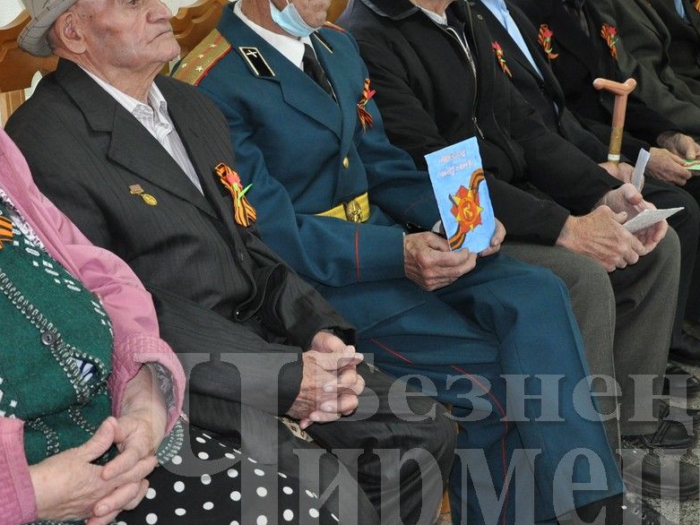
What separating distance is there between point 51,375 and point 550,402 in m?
1.08

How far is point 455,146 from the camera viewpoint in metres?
2.08

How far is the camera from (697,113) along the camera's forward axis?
12.5 feet

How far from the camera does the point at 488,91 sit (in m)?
2.82

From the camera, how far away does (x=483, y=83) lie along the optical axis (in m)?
2.81

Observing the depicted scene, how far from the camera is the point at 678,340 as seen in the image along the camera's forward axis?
10.9ft

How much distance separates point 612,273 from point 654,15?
1.66 meters

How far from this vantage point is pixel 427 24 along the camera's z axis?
269cm

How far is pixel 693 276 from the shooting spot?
3.44 meters

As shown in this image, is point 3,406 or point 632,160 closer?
point 3,406

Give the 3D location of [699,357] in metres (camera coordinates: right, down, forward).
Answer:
(1.08, 0.29, 3.32)

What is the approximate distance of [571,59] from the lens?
3417 mm

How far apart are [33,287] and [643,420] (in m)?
1.83

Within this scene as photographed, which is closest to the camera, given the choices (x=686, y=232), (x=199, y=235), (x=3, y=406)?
(x=3, y=406)

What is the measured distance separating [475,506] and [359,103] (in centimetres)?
91

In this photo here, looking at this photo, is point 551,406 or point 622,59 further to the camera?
point 622,59

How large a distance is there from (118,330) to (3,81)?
677 mm

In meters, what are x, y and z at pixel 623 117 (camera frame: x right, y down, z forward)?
(0.83, -0.44, 3.23)

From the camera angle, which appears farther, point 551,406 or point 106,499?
point 551,406

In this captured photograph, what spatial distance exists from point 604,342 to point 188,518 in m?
1.24

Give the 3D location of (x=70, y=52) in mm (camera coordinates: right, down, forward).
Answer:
(-507, -381, 1888)

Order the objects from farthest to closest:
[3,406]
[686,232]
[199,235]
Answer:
[686,232]
[199,235]
[3,406]

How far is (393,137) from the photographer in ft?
8.37
